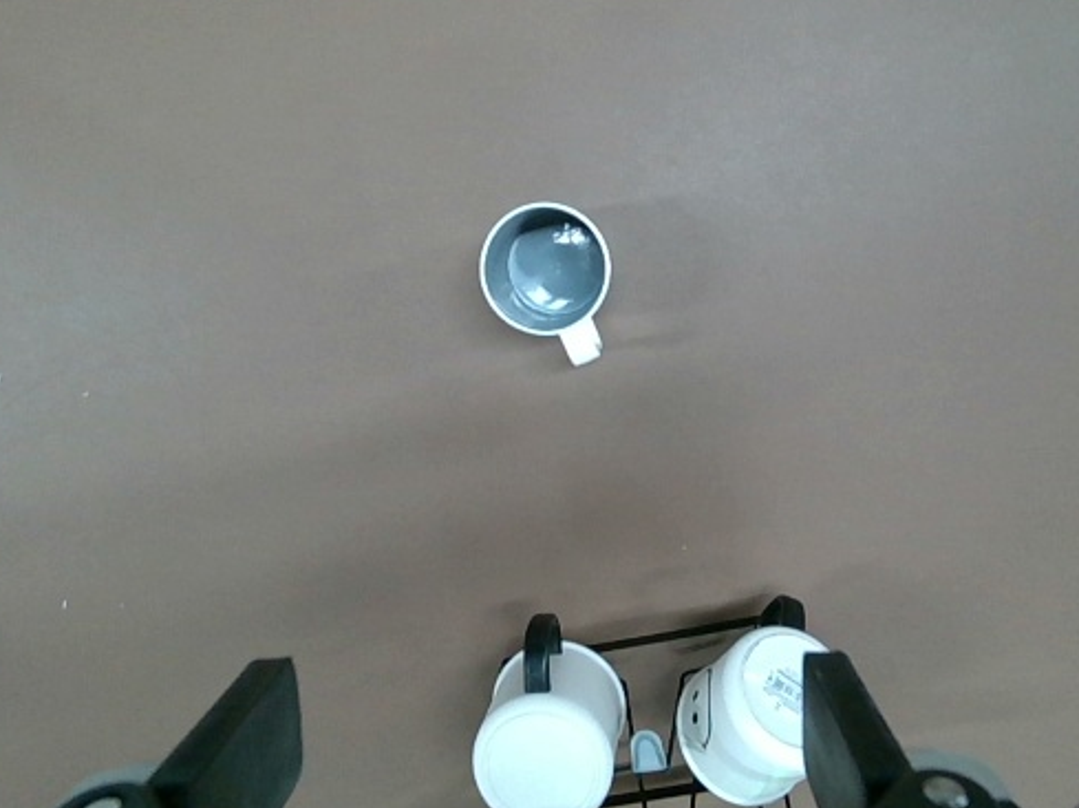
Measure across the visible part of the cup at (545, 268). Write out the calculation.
True span ≈ 8.9 cm
Opposite edges: (537, 333), (553, 204)
Apparent span = √((553 - 537)² + (333 - 204)²) = 130 px
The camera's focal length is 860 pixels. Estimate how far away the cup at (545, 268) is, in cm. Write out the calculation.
Depth = focal length · true span / apparent span = 860 · 8.9 / 130 = 58.9 cm
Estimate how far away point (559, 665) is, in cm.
57.9
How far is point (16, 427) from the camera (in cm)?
66.9
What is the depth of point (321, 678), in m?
0.686
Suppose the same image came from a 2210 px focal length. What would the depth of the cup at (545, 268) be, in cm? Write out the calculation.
Depth = focal length · true span / apparent span = 2210 · 8.9 / 130 = 151.3 cm
